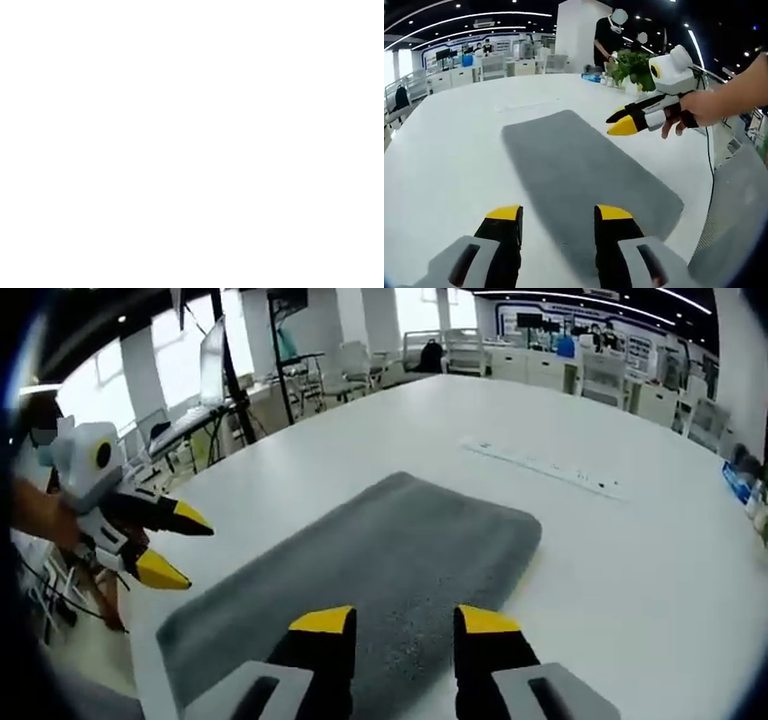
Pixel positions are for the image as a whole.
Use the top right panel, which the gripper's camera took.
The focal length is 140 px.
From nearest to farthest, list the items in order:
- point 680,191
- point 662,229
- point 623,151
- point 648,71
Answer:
point 662,229 → point 680,191 → point 623,151 → point 648,71

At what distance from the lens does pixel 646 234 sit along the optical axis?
0.16 meters

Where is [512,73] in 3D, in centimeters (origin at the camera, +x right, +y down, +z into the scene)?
(-115.9, -130.4, 227.0)

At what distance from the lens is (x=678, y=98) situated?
0.18m

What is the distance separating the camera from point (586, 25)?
253.2cm

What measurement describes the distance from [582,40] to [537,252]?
11.843ft

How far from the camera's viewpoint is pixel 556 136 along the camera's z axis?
0.33m

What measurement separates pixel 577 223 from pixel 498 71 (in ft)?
8.73

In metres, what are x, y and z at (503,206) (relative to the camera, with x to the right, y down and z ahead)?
(-0.099, 0.087, 0.168)

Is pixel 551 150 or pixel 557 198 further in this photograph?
pixel 551 150

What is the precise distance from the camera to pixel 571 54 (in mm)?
2974

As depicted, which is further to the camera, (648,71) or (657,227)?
(648,71)

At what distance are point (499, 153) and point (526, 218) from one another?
0.15 m

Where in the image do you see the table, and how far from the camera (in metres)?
(439, 152), 0.214 metres

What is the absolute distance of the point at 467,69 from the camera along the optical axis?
165.2cm

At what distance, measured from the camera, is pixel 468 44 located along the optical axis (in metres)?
3.27

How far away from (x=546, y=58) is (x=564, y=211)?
2831 mm

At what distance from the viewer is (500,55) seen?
1936mm
